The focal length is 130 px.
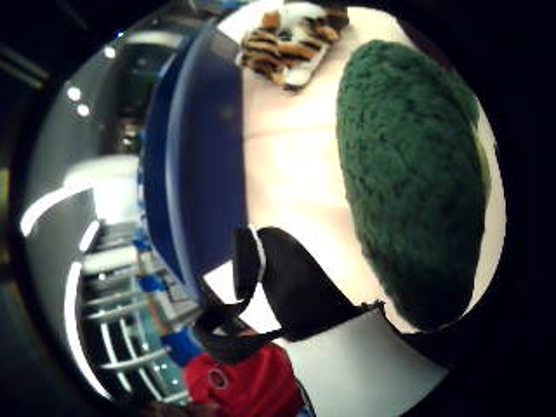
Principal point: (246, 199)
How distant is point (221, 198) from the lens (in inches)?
5.58

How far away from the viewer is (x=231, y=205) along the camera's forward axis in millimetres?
155

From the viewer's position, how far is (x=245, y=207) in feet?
0.584
